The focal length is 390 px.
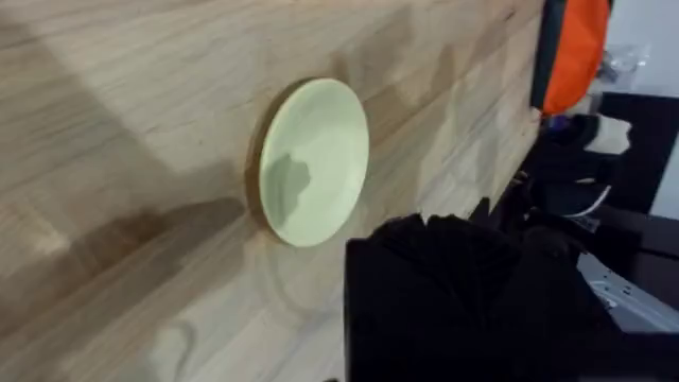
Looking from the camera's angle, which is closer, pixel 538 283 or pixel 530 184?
pixel 538 283

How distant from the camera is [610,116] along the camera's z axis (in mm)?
2039

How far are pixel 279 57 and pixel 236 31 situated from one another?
33 millimetres

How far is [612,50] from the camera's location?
2.01 meters

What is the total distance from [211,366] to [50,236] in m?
0.13

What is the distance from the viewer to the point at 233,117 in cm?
20.9

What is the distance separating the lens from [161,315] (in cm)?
19.9

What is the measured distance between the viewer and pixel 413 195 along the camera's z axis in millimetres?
424

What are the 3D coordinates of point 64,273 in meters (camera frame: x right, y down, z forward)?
(-0.111, 0.032, 0.157)

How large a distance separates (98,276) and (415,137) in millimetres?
308

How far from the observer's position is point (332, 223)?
0.974 ft

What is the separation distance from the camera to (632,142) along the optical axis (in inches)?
81.42

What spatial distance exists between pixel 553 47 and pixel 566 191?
1.16 meters

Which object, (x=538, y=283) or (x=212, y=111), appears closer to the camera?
(x=538, y=283)

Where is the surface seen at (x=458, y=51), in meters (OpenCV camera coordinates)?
(0.139, -0.163, 0.440)

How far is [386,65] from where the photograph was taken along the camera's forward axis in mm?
322

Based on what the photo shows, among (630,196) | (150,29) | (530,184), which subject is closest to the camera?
(150,29)

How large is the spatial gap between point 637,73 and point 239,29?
2.48 meters

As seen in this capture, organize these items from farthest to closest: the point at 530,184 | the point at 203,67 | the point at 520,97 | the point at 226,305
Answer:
the point at 530,184 > the point at 520,97 > the point at 226,305 > the point at 203,67

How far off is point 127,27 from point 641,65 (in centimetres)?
252.2

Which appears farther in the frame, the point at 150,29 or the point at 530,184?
the point at 530,184

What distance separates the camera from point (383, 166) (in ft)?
1.17

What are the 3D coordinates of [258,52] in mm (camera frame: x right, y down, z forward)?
(-43, -78, 212)
